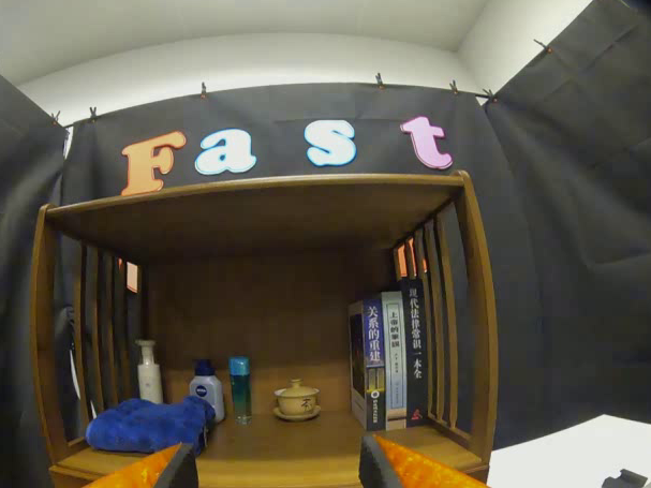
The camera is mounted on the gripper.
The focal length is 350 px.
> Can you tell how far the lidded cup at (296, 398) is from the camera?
22.5in.
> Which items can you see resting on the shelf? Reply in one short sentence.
I can see a blue cloth, three bottles, a lidded cup and some books.
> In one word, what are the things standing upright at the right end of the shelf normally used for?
Reading
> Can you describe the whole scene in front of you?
I'm facing a wooden shelf with slatted sides, set against dark fabric clipped up around a white-walled space. Various household items sit on the shelf, and colourful letters spelling "Fast" are on display above it. Two orange-and-black gripper fingers show at the bottom of my view.
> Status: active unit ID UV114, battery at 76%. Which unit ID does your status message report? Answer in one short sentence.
The active unit ID is UV114.
